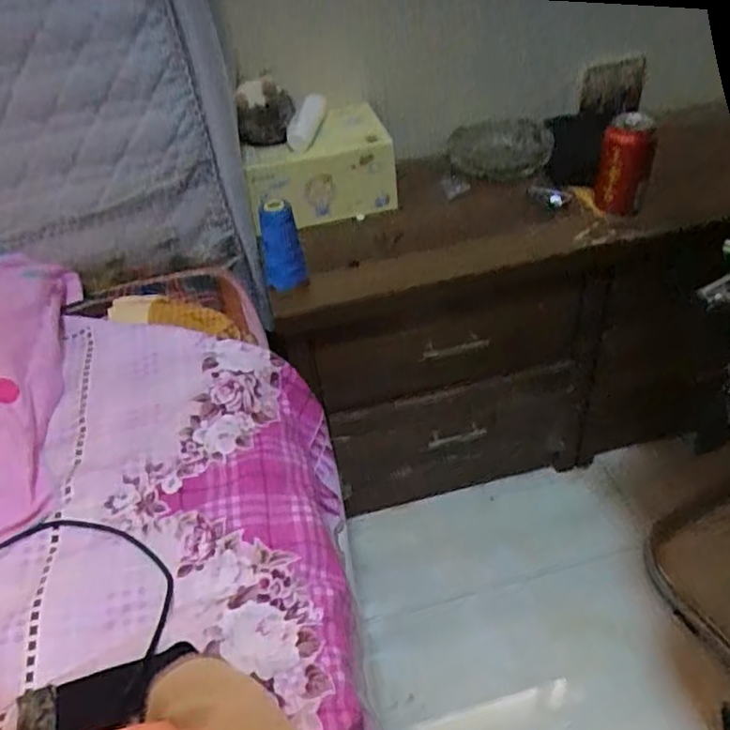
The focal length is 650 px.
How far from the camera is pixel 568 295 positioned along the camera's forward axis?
852 millimetres

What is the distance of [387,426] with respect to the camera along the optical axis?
0.95 m

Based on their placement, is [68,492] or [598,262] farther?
[598,262]

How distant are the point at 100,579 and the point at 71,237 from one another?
46.8 centimetres

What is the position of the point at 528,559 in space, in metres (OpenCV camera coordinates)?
(0.255, 0.304, 1.009)

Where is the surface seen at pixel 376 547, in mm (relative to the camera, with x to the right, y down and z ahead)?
(19, 297, 1053)

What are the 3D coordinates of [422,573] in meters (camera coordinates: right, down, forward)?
(0.092, 0.333, 1.033)

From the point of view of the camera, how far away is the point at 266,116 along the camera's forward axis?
83.5cm

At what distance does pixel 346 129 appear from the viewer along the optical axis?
0.85m

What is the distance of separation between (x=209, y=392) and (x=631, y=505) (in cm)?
69.5

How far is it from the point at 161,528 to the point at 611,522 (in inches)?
28.22

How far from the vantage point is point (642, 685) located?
0.88 meters

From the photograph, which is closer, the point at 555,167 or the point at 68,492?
the point at 68,492

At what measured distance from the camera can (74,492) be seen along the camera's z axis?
0.61 metres

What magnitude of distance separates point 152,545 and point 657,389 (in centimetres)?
81.9

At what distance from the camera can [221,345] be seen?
0.73 metres

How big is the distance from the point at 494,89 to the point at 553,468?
0.64 metres

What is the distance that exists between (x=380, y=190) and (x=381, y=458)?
39.6cm

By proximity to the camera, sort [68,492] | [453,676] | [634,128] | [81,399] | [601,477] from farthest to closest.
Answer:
[601,477] → [453,676] → [634,128] → [81,399] → [68,492]

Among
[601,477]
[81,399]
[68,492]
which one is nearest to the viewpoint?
[68,492]

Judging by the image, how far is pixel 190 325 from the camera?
77.1cm

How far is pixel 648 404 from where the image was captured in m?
1.07

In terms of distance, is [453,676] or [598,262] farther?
[453,676]
